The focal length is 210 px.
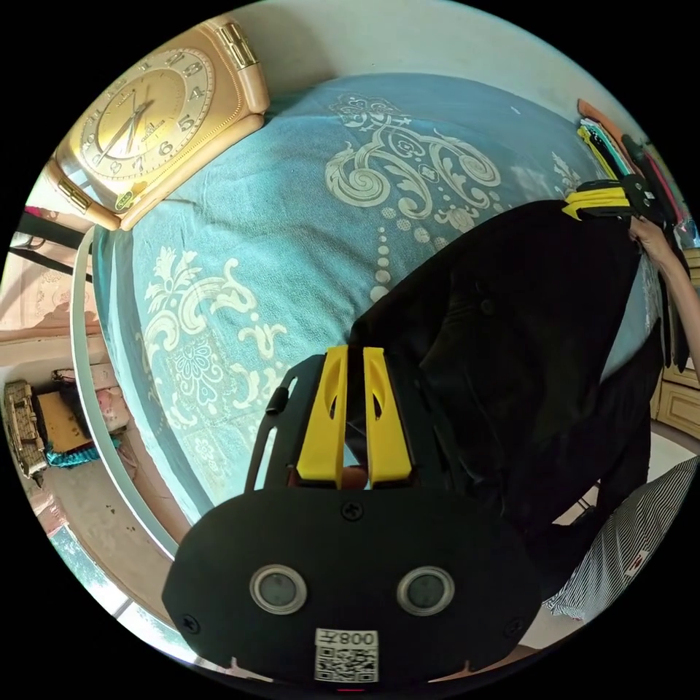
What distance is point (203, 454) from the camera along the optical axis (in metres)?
0.261

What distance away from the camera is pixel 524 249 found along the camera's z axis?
0.632 feet

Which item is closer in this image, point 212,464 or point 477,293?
point 477,293

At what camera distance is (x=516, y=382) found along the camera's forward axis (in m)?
0.207

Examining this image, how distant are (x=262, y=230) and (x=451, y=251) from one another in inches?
9.24

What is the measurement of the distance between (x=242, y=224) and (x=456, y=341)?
0.308 meters

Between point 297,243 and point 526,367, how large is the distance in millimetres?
326

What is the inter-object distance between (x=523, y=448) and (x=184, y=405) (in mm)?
512

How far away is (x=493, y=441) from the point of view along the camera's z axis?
0.686 feet

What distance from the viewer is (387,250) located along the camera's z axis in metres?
0.219

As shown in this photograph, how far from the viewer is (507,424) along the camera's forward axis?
0.687ft

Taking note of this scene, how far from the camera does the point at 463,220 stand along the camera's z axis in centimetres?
20.8

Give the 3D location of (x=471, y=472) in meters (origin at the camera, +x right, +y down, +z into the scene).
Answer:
(0.150, 0.146, 0.209)

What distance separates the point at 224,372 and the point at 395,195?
12.61 inches

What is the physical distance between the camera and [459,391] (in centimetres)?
21.3

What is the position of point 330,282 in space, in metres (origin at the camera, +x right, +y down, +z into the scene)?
(-0.025, -0.085, 0.227)

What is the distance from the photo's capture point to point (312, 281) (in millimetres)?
228

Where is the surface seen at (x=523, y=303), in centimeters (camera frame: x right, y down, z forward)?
(21.6, -6.6, 20.0)

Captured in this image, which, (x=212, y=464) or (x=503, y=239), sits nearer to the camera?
(x=503, y=239)

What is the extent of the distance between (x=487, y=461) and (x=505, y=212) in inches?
13.10
